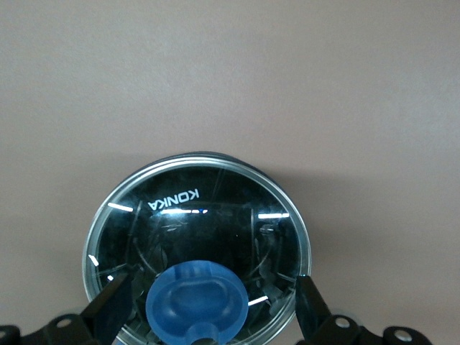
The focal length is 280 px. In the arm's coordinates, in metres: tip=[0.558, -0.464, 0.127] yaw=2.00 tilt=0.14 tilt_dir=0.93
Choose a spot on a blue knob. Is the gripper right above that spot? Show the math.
Blue knob: pixel (197, 302)
Where the gripper would land: (214, 280)
Error right in the image ≈ -0.011 m
Error up in the image ≈ -0.012 m
Image right, in the arm's axes = (cos(yaw), sin(yaw)) = (cos(2.00), sin(2.00)) = (-0.416, 0.909)
Image up, in the arm's axes = (-sin(yaw), cos(yaw)) = (-0.909, -0.416)
Move = error right × image right + error up × image up = -0.011 × (-0.416, 0.909) + (-0.012) × (-0.909, -0.416) = (0.015, -0.005) m
New position = tip + move = (0.558, -0.464) + (0.015, -0.005) = (0.573, -0.469) m
Distance to move = √(0.015² + (-0.005)²) = 0.016 m
Lined up (within 0.02 m)? 0.016 < 0.02, so yes
